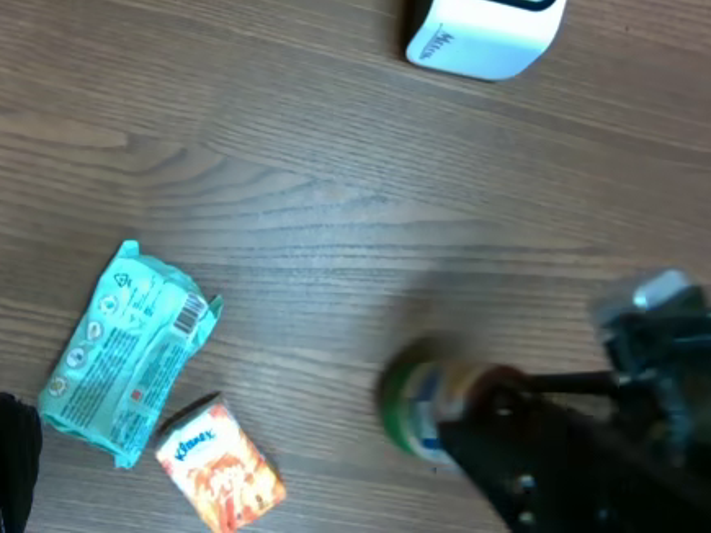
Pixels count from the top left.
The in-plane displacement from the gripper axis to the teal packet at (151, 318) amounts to 82 millimeters left and 119 millimeters down.
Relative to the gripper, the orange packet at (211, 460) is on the left.
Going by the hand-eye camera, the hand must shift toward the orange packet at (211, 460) down.
